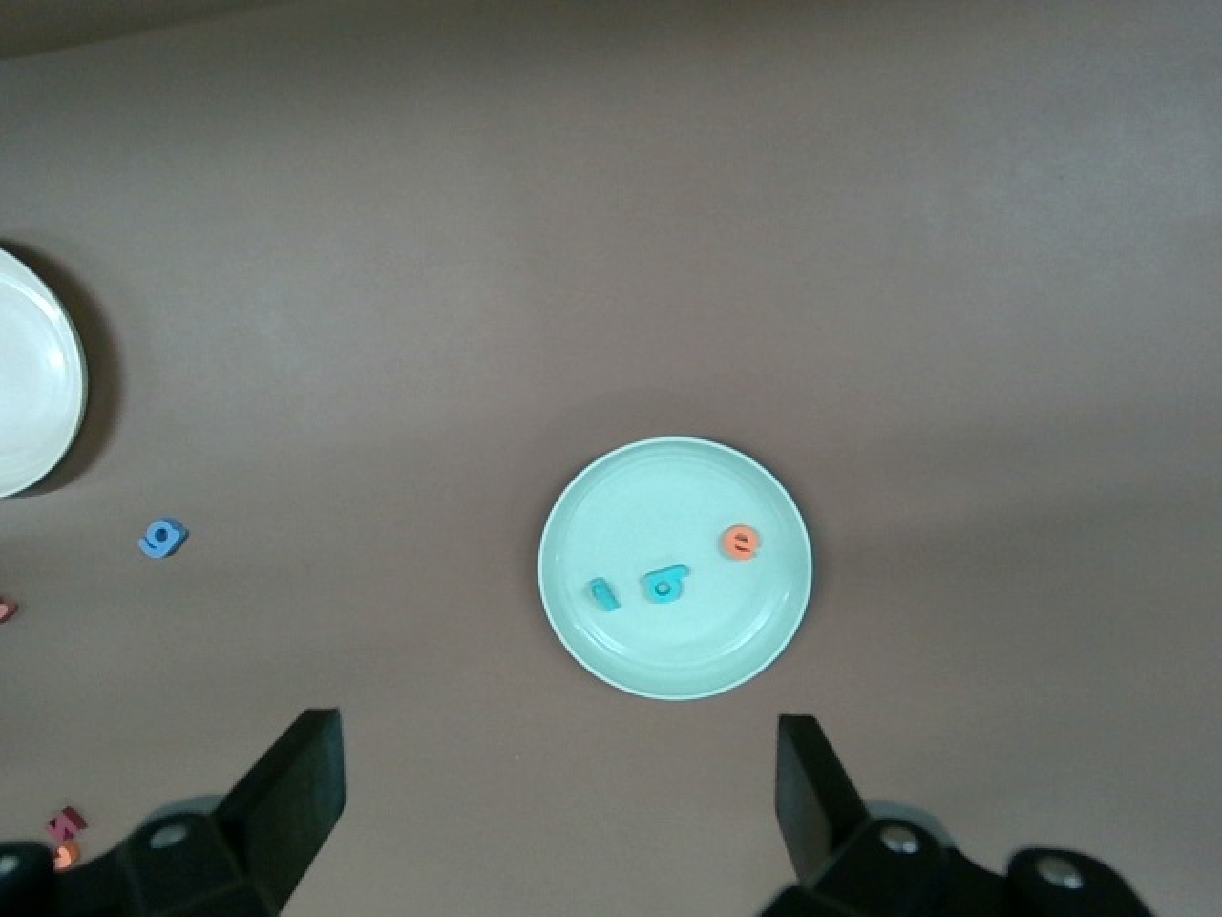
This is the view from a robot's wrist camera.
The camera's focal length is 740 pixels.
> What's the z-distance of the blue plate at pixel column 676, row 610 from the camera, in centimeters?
56.1
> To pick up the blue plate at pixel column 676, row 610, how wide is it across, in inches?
7.8
